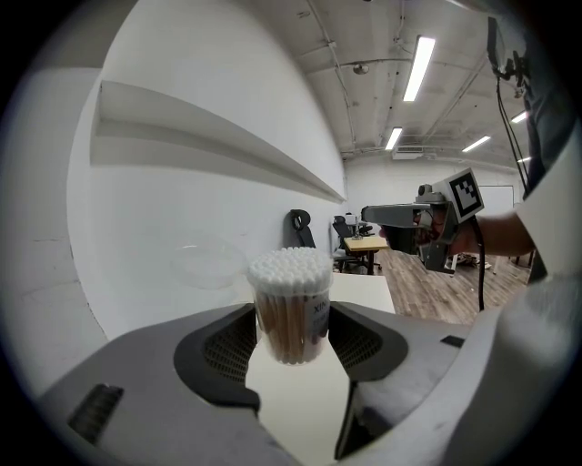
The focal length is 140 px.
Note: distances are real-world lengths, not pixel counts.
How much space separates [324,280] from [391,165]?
554.5 cm

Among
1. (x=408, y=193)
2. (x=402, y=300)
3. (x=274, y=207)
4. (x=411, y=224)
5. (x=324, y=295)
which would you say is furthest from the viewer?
(x=408, y=193)

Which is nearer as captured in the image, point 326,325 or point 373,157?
point 326,325

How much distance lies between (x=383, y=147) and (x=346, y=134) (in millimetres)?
1451

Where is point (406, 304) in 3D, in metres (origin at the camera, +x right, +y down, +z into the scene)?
(1.365, 0.866, 1.246)

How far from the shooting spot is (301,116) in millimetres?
1021

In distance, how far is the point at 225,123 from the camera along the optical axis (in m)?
0.395

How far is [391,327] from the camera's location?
0.056 meters

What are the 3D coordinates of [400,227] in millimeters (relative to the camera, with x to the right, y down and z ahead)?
(199, -8, 215)

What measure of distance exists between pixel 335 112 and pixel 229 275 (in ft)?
10.918

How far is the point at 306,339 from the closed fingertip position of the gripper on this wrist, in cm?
3.5

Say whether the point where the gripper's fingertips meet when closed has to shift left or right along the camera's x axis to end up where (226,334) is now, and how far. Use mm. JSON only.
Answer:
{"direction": "left", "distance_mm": 46}

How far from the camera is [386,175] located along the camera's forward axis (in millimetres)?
3955

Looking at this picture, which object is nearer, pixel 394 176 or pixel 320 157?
pixel 320 157

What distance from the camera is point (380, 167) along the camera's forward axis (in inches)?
157.37

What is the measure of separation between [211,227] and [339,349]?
0.582 meters

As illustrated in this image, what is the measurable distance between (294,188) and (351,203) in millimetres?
3956

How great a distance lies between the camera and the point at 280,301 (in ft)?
0.250

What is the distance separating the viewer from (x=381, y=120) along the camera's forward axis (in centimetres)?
241.8

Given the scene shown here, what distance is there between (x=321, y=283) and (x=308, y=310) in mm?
20

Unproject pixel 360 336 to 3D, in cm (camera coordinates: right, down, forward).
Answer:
(4.0, 6.1, 6.4)

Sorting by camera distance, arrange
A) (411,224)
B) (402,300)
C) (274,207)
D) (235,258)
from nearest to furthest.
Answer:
(411,224) → (235,258) → (274,207) → (402,300)

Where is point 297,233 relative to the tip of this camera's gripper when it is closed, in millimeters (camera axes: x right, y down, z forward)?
(27, -45, 864)

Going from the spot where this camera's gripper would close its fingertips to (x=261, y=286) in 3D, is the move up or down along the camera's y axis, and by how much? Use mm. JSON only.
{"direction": "up", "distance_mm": 20}

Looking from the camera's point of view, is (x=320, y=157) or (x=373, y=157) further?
(x=373, y=157)

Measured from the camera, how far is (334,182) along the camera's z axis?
7.608 ft

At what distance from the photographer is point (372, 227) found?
4226mm
